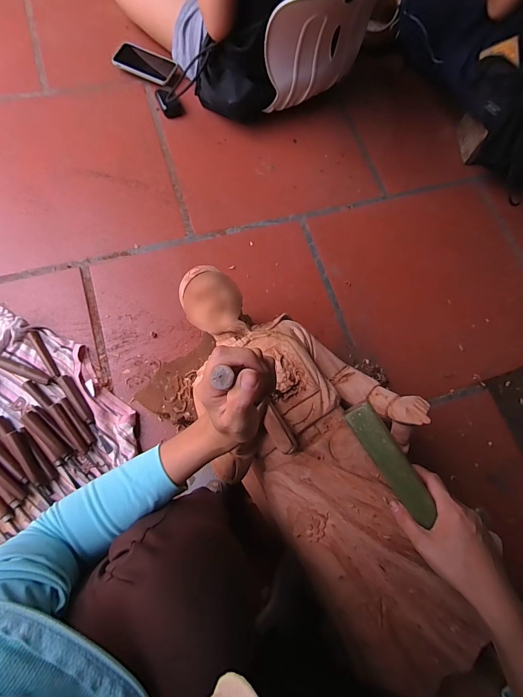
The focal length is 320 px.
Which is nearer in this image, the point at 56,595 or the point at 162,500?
the point at 56,595

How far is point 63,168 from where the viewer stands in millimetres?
790

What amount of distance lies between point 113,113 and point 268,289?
661 mm

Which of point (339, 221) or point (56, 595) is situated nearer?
point (56, 595)

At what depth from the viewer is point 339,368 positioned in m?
0.512

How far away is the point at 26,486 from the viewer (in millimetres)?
584

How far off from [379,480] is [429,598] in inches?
5.34

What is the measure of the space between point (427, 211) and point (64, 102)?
3.334 ft

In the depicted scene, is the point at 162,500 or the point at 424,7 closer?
the point at 162,500

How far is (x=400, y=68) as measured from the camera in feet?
3.492

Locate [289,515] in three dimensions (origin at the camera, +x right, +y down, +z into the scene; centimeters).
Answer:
(3.5, 20.6, 40.0)

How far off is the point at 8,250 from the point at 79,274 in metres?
0.171

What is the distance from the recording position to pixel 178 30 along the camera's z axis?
2.764 ft

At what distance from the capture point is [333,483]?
1.283ft

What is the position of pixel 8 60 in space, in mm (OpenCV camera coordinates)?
(-708, -805, 904)

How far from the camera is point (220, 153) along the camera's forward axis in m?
0.849

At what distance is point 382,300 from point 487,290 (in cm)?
27.1

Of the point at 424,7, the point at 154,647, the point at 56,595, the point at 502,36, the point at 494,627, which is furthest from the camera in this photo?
the point at 424,7

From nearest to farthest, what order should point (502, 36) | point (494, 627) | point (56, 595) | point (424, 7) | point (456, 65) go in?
1. point (56, 595)
2. point (494, 627)
3. point (502, 36)
4. point (456, 65)
5. point (424, 7)

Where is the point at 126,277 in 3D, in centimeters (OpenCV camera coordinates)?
(-30.2, -15.9, 72.3)

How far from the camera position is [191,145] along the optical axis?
0.853 m

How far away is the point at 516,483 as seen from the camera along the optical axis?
0.666 meters

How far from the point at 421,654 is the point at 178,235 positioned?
821mm
